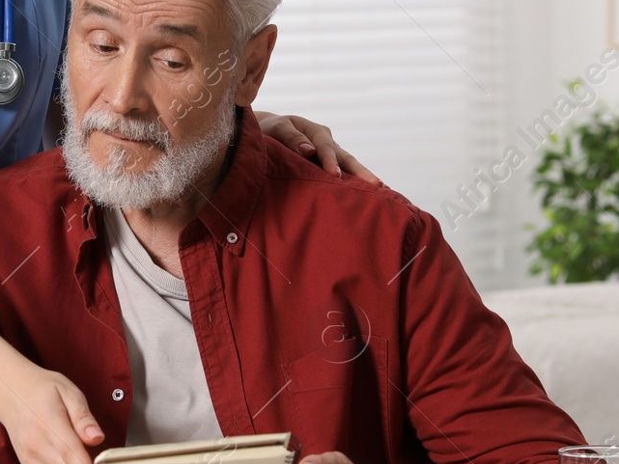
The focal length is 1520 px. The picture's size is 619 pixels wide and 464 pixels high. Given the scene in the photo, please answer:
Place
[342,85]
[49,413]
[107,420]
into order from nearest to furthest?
[49,413] → [107,420] → [342,85]

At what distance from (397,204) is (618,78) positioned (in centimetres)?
387

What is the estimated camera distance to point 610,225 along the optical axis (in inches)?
205

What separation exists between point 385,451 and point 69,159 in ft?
1.63

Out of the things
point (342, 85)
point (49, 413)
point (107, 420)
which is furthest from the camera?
point (342, 85)

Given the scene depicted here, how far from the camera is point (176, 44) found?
1.75 m

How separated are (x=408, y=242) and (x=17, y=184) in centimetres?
47

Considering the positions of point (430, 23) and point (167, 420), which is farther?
point (430, 23)

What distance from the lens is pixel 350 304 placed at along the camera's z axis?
1.75 metres

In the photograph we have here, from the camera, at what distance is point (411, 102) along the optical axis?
5380mm

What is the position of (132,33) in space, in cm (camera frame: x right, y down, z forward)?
(-20, -23, 173)

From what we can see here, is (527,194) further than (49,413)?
Yes

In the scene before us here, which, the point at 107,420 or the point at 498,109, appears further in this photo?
the point at 498,109

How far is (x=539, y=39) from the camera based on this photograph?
5.75 m

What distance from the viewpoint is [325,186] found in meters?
1.83

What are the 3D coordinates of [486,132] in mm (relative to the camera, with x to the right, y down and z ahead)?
(638, -363, 5613)

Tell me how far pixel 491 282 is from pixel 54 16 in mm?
3898

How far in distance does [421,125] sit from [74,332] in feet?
12.3

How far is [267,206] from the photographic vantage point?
181 centimetres

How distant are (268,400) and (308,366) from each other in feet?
0.20

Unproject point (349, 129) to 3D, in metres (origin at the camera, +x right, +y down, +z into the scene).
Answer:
(0.13, -0.35, 5.21)

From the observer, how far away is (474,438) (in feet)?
5.52

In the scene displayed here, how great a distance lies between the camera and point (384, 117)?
5286 mm
